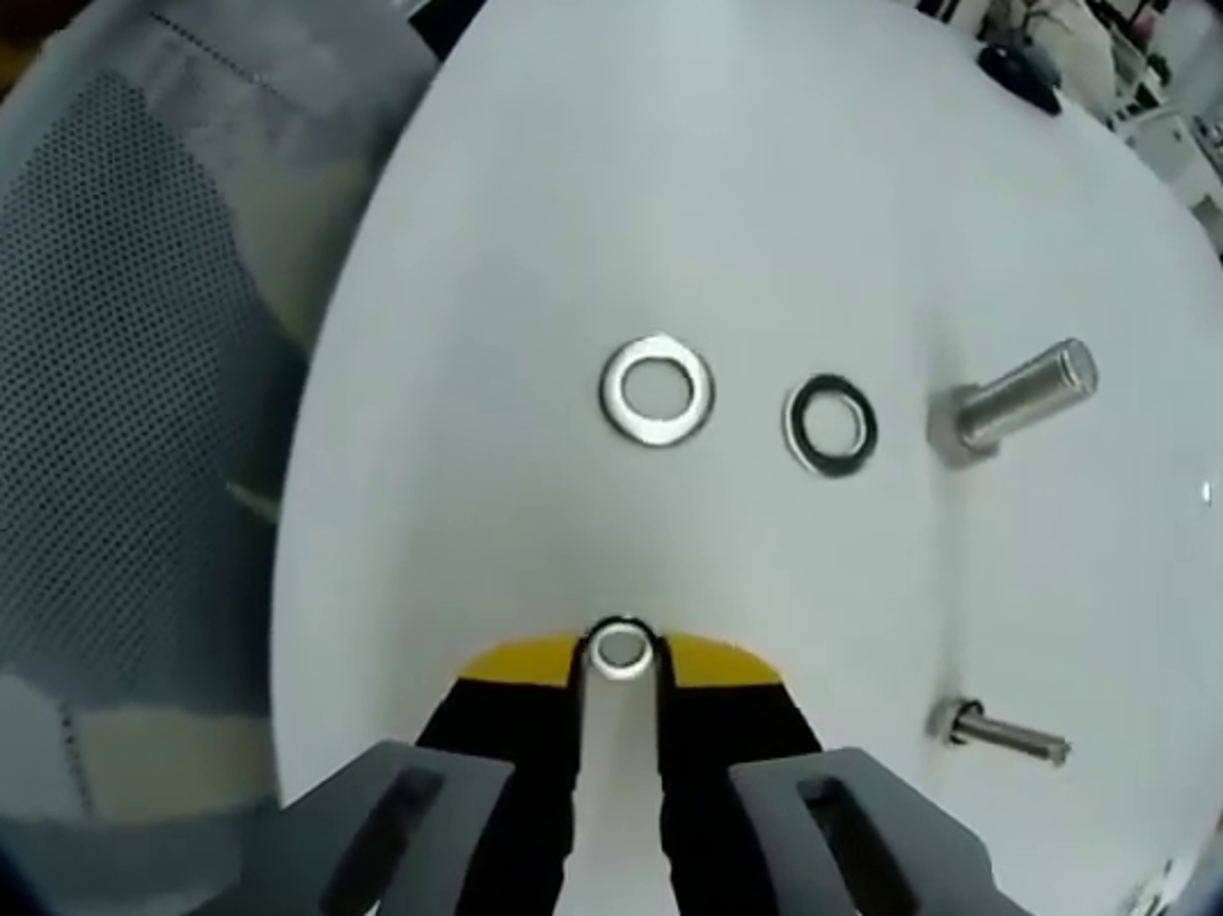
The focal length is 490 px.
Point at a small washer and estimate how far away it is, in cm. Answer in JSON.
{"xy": [651, 431], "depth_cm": 14.8}
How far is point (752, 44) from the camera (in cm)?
21.6
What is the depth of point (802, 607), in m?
0.13
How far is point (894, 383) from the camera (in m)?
0.15
